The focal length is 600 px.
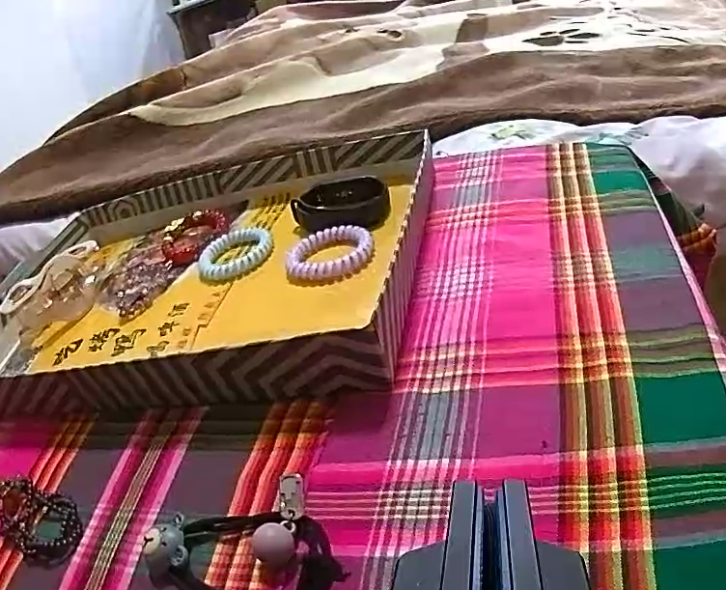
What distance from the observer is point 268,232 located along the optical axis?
39.6 cm

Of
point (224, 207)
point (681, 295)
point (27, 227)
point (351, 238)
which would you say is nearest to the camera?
point (681, 295)

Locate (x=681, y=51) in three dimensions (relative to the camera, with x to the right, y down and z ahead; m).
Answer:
(0.471, -0.394, 0.773)

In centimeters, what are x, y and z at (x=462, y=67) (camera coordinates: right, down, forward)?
(13.6, -34.0, 83.0)

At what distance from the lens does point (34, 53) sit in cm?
164.3

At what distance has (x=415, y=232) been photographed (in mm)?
326

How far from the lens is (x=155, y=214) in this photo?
495mm

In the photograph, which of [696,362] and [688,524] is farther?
[696,362]

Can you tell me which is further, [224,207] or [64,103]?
[64,103]

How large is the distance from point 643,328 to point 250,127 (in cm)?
69.5

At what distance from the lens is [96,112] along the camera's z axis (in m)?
1.019

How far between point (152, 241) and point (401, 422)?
1.046 feet

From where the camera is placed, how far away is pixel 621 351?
23.3 centimetres

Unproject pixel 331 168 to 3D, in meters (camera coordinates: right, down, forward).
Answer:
(-0.026, -0.095, 0.444)

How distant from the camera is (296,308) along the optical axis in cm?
32.3

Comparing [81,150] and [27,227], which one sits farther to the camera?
[81,150]

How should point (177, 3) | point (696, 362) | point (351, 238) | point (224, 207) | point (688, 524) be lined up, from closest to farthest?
point (688, 524) → point (696, 362) → point (351, 238) → point (224, 207) → point (177, 3)

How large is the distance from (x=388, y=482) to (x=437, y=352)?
0.073m

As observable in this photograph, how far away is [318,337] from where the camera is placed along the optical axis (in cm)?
24.1

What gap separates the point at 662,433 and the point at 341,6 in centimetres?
186.4

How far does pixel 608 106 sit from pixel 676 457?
0.566m

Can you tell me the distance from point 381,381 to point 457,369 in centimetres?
3.3

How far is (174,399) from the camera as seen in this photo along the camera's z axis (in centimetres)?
28.1
